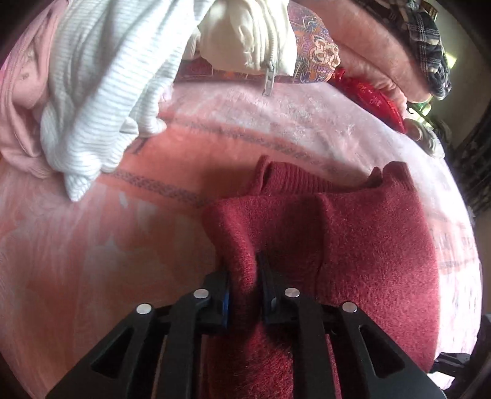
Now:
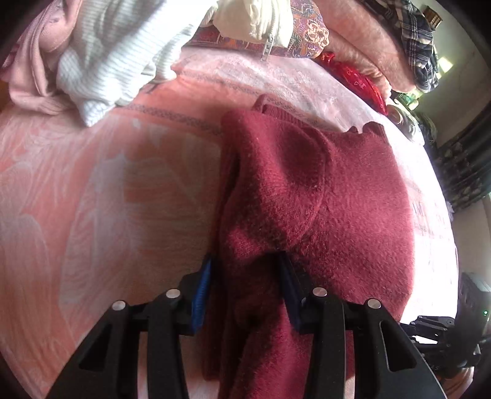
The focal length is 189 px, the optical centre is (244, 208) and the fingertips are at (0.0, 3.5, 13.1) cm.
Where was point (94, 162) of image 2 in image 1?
[85, 246]
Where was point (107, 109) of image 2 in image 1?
[91, 180]
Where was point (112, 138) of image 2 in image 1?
[100, 218]
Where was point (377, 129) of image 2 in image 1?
[399, 173]
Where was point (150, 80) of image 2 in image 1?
[135, 137]
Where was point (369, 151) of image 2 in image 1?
[391, 213]
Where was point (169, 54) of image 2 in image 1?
[151, 106]
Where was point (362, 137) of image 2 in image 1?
[382, 193]
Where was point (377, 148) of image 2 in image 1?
[400, 204]
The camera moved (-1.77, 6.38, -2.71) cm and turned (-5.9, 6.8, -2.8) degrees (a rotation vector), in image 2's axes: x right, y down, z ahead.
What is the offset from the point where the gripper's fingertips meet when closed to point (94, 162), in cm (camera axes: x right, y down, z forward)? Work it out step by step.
Same point in image 1: (85, 246)
Lens distortion: too large to triangulate
Estimated depth ~ 14.2 cm
Right of the camera ~ -15.2 cm
Down from the camera ~ -4.7 cm
From the fingertips = (right, down, depth) - fingertips = (-15.2, -4.7, 14.2) - (0.0, 3.5, 13.1) = (-15.2, -8.2, 1.1) cm
Would closing now pinch that exact spot? no
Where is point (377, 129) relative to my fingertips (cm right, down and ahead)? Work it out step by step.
Same point in image 1: (399, 173)
Lens distortion: too large to triangulate
Estimated depth ~ 21.2 cm
Right of the camera ~ 19.7 cm
Down from the camera ~ -11.7 cm
From the fingertips = (right, down, depth) - fingertips = (19.7, -11.7, 21.2) - (0.0, 3.5, 13.1) = (19.7, -15.2, 8.1) cm
Would closing now pinch that exact spot? no
